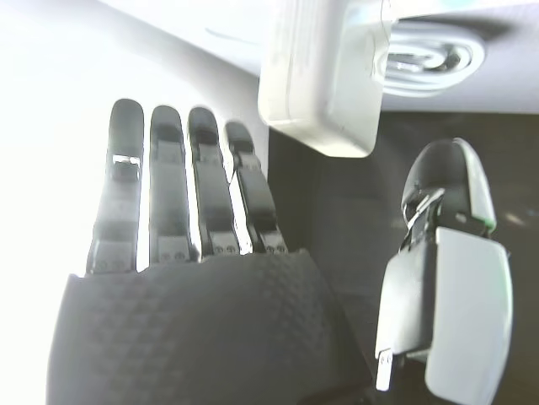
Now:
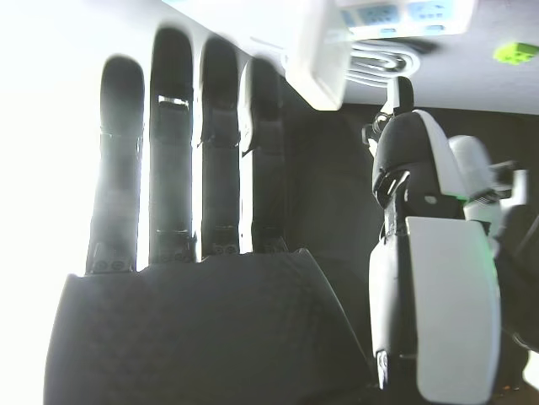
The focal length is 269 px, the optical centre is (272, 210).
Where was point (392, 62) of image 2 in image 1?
[438, 57]
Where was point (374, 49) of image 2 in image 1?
[413, 37]
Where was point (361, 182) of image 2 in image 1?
[379, 202]
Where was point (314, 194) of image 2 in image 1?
[322, 220]
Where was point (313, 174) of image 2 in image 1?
[320, 196]
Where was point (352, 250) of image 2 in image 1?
[372, 283]
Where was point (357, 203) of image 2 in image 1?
[375, 228]
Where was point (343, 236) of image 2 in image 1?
[360, 267]
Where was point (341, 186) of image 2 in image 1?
[354, 208]
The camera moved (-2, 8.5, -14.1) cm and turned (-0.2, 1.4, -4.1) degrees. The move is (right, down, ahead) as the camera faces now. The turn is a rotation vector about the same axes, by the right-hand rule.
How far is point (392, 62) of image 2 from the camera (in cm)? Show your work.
Same point in image 1: (438, 57)
Lens distortion: too large to triangulate
Estimated depth ≈ 36.6 cm
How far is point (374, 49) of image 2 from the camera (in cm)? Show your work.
Same point in image 1: (413, 37)
Lens distortion: too large to triangulate
Estimated depth ≈ 34.7 cm
